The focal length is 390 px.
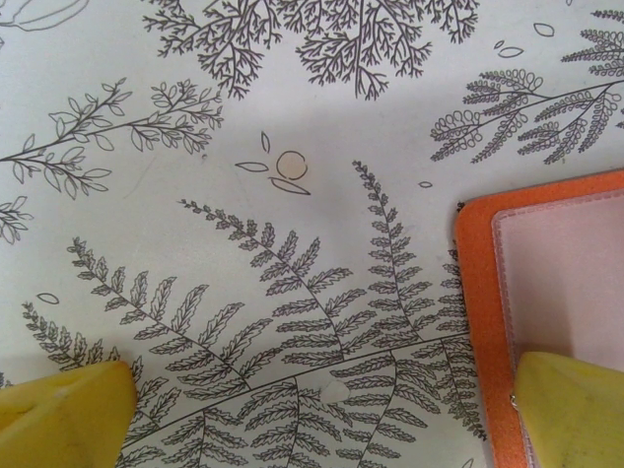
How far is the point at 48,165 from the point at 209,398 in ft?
0.23

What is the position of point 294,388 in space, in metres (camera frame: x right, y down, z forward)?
(-0.004, 0.039, 0.097)

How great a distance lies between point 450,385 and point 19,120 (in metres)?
0.13

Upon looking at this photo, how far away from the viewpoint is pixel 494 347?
9.5 centimetres

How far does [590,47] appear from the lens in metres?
0.10

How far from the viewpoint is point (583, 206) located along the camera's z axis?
9.5cm

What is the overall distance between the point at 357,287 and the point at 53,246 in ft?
0.25

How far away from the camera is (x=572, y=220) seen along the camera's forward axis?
0.10 m

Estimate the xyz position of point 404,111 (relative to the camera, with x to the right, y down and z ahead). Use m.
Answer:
(0.023, -0.030, 0.095)

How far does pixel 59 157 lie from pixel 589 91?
13.3 cm

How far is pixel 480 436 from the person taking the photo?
99 mm

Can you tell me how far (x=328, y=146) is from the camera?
9.5cm

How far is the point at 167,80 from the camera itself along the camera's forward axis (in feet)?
0.31

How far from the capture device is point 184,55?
93 mm

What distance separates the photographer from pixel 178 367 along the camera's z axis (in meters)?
0.10

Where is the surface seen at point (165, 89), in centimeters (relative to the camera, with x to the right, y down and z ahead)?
(-3.6, -3.5, 9.3)

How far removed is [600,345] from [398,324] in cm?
5.4

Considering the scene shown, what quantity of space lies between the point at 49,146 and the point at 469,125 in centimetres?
10.4
